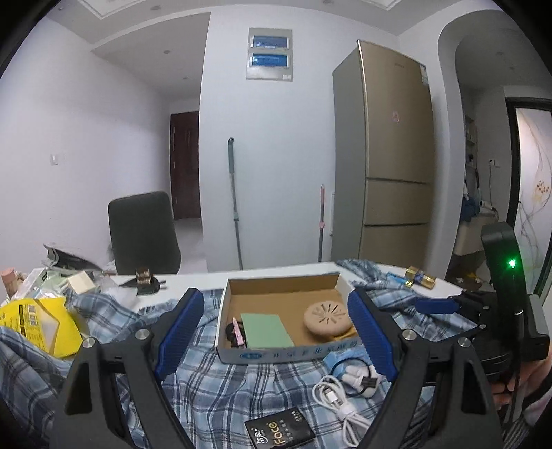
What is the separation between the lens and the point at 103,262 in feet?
5.44

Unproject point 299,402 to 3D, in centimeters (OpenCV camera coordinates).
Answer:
(2.9, 20.5, 19.5)

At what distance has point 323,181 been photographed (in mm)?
1460

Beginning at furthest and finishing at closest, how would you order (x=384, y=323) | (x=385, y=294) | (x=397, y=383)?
(x=385, y=294), (x=384, y=323), (x=397, y=383)

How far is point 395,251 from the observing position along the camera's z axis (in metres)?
1.12

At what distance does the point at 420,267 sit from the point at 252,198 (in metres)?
1.27

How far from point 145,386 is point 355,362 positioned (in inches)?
10.47

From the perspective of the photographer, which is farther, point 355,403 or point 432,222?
point 432,222

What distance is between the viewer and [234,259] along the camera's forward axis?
1550 mm

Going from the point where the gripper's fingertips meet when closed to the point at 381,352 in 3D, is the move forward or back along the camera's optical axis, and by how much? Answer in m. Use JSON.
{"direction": "back", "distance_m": 0.058}

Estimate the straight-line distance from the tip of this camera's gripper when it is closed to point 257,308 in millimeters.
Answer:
280

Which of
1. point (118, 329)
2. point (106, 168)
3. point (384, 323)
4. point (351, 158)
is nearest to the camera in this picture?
point (384, 323)

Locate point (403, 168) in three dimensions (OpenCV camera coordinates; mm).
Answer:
(695, -354, 972)

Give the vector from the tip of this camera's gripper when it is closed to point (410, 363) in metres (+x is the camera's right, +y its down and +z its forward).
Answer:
(0.050, 0.014, -0.075)

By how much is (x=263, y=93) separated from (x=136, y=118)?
7.128 ft

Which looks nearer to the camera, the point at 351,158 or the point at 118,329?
the point at 118,329

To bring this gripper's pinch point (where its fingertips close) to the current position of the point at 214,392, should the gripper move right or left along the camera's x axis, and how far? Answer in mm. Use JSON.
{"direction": "left", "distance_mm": 79}

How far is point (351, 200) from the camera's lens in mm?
1194

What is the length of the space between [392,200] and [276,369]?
106.6 centimetres

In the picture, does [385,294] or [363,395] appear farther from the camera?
[385,294]

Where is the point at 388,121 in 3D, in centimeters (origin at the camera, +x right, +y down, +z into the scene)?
(59.1, -58.9, 88.7)

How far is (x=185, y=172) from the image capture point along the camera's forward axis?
3.71m

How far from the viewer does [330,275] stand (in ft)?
1.42

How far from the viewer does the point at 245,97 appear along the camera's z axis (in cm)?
122.8

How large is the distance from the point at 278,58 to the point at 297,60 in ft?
0.45

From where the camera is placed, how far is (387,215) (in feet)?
3.44

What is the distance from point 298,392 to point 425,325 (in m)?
0.25
